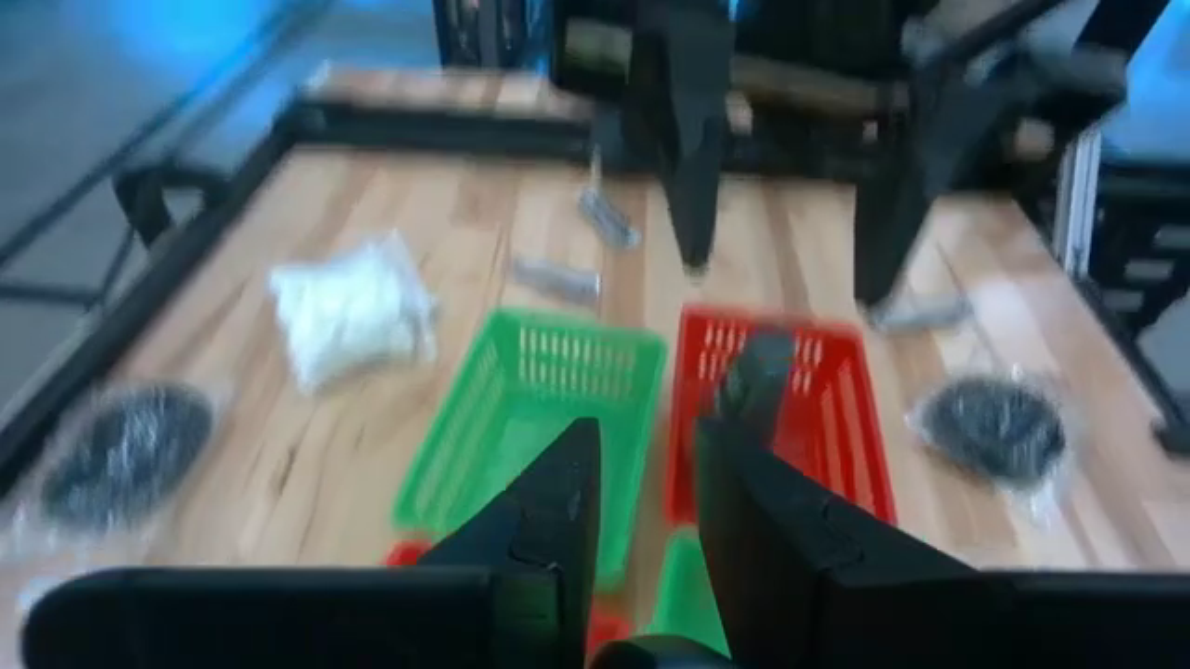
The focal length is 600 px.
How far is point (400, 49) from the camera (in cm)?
281.9
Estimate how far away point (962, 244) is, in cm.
53.9
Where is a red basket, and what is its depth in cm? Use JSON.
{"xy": [828, 443], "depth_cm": 37.6}
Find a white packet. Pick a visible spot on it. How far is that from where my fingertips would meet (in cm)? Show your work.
Where the fingertips would meet: at (654, 445), depth: about 11.0 cm
White packet: at (357, 305), depth: about 40.1 cm
Ahead = object depth - fingertip depth = 40.1 - 11.0 = 29.1 cm
Right of the fingertips: about -17.1 cm
Down from the fingertips: about -4.2 cm
Distance = sqrt(ahead^2 + right^2 + down^2) = sqrt(29.1^2 + (-17.1)^2 + (-4.2)^2) = 34.0 cm
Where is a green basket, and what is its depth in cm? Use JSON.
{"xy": [555, 370], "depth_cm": 40.2}
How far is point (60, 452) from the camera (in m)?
0.35
